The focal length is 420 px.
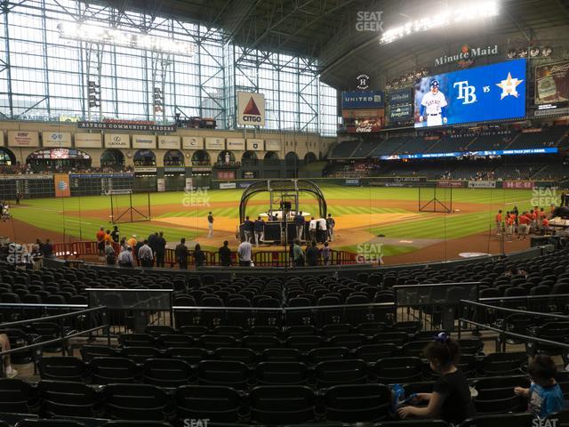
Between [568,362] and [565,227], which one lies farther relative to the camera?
[565,227]

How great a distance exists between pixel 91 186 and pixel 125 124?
12.7 meters

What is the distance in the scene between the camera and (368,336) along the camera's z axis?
306 inches

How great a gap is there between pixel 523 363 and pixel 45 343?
740 centimetres

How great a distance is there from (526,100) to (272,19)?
42209 mm

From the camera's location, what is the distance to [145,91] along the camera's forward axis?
73.1 m

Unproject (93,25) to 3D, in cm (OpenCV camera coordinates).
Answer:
(-2436, -2402, 5400)

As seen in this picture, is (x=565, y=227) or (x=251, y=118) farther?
(x=251, y=118)

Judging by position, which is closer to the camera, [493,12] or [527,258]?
[527,258]

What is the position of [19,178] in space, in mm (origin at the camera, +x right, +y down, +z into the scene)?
(-34267, -4535, 54594)

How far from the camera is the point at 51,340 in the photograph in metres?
7.93

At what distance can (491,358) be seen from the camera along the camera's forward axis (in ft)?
20.1

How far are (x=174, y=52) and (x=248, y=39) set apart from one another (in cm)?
2119

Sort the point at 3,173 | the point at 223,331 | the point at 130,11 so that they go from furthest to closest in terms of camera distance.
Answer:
the point at 130,11
the point at 3,173
the point at 223,331

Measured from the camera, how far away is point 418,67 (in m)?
78.4

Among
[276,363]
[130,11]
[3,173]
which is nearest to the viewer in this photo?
[276,363]

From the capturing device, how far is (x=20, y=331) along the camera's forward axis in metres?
8.32

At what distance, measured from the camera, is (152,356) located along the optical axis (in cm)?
662

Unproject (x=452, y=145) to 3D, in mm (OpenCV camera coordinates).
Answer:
(29108, -11813, 73438)

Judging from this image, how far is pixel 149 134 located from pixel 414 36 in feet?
154

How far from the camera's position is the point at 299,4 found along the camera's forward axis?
64812 mm

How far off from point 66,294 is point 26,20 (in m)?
66.9

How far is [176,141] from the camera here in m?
73.4
